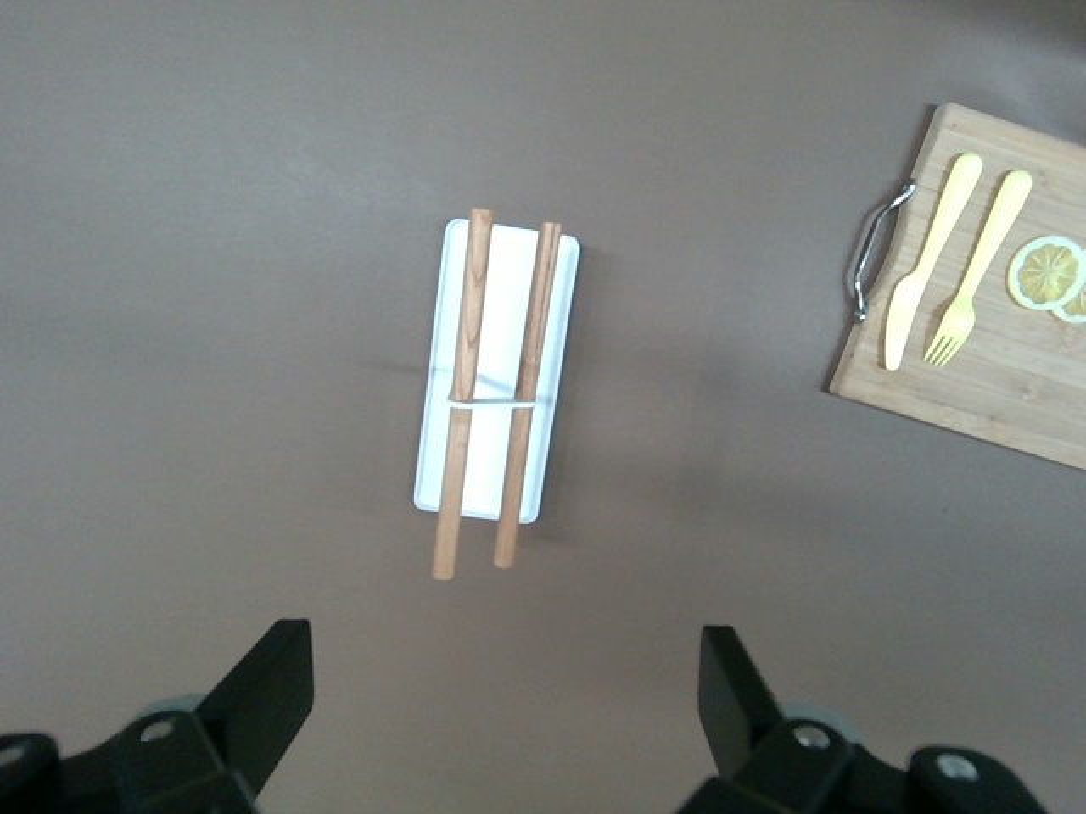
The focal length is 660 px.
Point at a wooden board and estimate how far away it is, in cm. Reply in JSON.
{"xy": [1000, 367], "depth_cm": 54.9}
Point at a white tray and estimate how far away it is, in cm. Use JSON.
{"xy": [501, 382], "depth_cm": 54.4}
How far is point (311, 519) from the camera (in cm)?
56.4
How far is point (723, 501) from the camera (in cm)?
57.7
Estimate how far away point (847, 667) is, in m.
0.616
